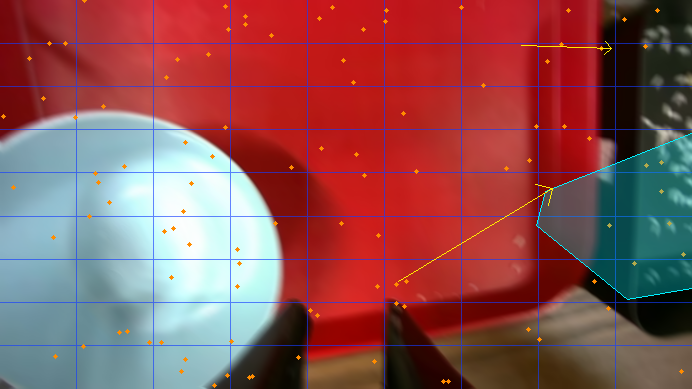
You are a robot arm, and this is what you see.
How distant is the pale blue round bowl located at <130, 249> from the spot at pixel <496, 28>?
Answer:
Approximately 22.4 cm.
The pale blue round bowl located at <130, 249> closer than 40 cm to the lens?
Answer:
Yes.
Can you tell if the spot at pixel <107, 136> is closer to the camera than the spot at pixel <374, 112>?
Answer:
Yes.
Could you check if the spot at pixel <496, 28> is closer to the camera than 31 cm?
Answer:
Yes.
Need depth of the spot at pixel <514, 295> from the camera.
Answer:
Approximately 21.2 cm.
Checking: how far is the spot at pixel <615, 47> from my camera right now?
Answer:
Approximately 18.4 cm.
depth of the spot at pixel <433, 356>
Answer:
Approximately 6.4 cm.
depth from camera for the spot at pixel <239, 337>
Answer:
Approximately 15.8 cm.
